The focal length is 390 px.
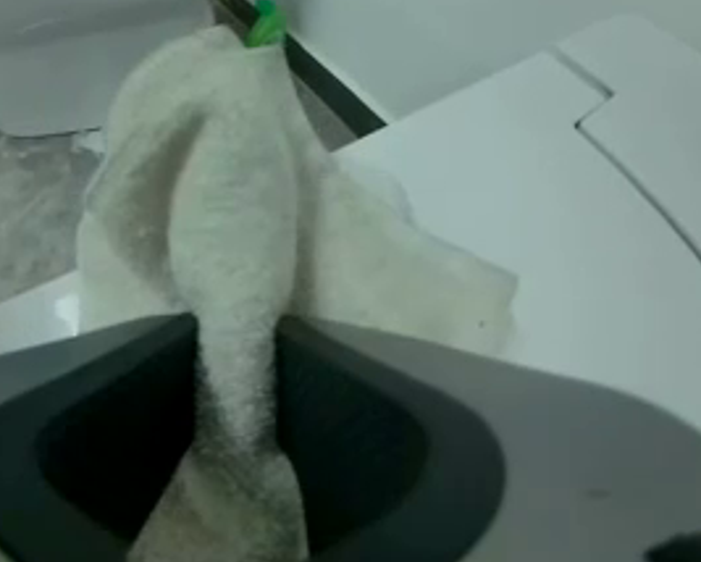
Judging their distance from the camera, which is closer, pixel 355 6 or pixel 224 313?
pixel 224 313

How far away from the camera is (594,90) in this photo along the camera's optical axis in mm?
213

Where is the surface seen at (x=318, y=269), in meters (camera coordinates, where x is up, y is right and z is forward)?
(0.003, -0.010, 0.129)

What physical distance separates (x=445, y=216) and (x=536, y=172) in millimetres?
56

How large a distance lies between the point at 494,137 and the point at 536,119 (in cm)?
3.2

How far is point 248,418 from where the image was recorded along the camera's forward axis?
113 millimetres

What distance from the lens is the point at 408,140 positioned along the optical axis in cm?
18.0

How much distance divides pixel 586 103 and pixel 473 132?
8.2cm

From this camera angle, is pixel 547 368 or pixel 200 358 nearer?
pixel 200 358

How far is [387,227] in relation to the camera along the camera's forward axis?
139 mm

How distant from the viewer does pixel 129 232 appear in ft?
0.35

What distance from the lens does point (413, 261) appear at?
143 millimetres

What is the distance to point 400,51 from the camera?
1.972 feet

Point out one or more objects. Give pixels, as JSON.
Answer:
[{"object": "cloth", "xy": [219, 156]}]

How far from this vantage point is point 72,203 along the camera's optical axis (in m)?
0.62

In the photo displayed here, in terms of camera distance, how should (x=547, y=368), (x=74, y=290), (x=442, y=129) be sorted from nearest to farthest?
(x=74, y=290), (x=547, y=368), (x=442, y=129)

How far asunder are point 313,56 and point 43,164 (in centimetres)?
64.2

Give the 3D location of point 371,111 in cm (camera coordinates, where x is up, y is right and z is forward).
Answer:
(32.0, 5.2, 73.7)
